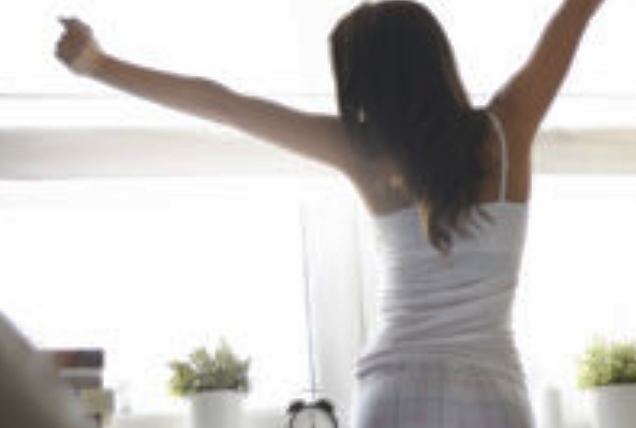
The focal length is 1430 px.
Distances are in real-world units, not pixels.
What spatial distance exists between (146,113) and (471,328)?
0.94 metres

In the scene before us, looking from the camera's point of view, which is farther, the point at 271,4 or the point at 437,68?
the point at 271,4

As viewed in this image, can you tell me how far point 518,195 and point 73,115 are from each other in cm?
97

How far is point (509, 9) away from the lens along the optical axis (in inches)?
116

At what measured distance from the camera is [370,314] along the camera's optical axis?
292cm

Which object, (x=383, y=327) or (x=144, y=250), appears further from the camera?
(x=144, y=250)

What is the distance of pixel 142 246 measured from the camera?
9.63 feet

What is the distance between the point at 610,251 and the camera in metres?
3.12

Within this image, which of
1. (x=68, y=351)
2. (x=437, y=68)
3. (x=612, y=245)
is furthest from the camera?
(x=612, y=245)

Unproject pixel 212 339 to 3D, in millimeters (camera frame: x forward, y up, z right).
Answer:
(2925, -256, -215)

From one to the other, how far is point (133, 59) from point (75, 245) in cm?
41

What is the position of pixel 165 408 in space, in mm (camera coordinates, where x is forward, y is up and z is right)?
(2908, -395, -310)

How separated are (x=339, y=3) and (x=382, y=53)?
775 mm

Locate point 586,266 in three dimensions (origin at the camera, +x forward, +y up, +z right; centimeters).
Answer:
(310, -11, 57)

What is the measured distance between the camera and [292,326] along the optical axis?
2.96 metres

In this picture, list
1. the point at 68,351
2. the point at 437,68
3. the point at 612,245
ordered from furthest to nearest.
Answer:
the point at 612,245 > the point at 68,351 > the point at 437,68

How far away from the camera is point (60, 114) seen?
8.83 ft

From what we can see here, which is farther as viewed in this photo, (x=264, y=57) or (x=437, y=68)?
(x=264, y=57)

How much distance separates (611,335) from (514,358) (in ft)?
3.45

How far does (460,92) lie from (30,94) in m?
0.95

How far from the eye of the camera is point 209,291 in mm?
2940

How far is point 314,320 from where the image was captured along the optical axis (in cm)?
295

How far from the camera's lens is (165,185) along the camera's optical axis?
2725 mm
